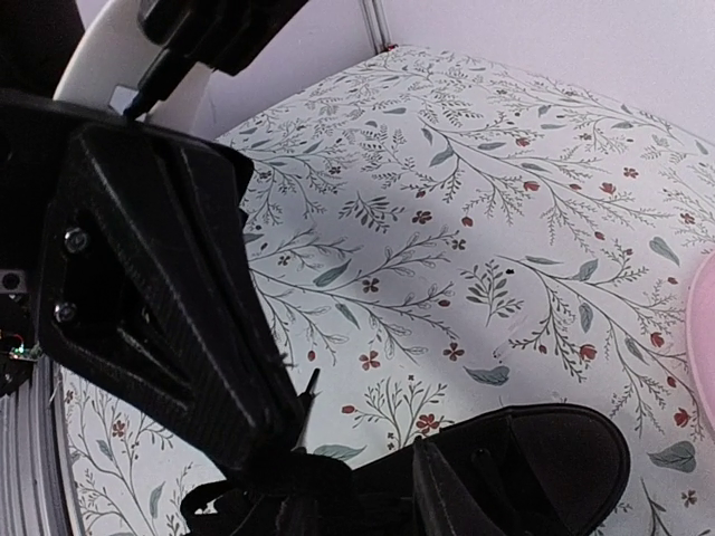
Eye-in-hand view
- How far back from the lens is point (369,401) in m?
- Around 0.225 m.
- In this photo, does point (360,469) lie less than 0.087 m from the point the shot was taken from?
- No
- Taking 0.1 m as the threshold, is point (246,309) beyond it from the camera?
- No
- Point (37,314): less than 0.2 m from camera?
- Yes
